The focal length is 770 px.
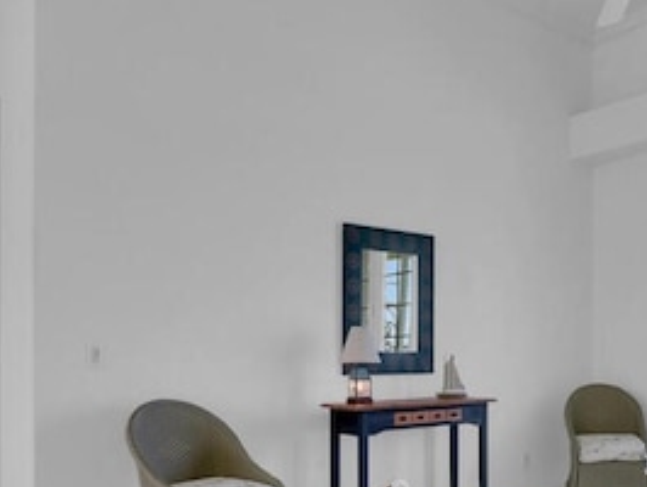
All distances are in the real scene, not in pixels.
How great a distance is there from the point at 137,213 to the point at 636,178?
11.7 ft

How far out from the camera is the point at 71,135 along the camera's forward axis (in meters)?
3.92

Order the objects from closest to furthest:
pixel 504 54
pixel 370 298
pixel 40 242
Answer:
pixel 40 242 → pixel 370 298 → pixel 504 54

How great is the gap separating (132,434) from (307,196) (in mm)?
1649

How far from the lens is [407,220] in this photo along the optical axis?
16.2 ft

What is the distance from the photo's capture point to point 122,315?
12.9ft

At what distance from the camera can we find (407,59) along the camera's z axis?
5.08 m

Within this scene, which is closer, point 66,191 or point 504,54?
point 66,191

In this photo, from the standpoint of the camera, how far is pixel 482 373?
5.14 m

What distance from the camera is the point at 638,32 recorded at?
5678mm

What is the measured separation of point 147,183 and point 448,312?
6.74 ft

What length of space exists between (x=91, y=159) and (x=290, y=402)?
1.58 meters

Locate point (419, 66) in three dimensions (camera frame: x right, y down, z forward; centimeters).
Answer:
(65, -111, 513)

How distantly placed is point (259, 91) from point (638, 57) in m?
2.99

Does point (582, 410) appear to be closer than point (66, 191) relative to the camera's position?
No

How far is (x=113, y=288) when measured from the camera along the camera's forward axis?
392cm

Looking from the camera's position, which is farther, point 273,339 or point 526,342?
point 526,342

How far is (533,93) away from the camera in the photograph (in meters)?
5.71

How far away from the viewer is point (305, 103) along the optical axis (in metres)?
4.62

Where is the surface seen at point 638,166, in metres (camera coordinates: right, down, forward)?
(2.37, -0.58, 5.56)

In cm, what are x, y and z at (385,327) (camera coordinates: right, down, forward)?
(40, 53, 473)

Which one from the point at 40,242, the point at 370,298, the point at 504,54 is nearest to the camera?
the point at 40,242

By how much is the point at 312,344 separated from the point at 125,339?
1.04m
